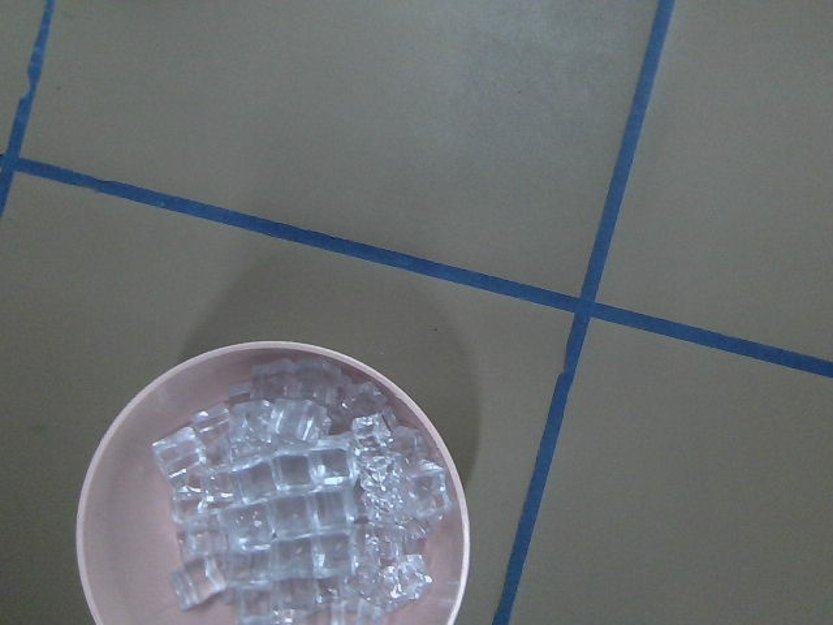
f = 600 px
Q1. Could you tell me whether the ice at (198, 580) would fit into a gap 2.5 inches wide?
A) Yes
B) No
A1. A)

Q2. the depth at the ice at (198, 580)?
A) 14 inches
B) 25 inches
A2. A)

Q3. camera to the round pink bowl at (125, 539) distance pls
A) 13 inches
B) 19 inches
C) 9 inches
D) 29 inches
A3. A)

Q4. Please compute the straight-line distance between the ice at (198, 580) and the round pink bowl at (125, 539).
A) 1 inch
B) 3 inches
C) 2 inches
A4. C)

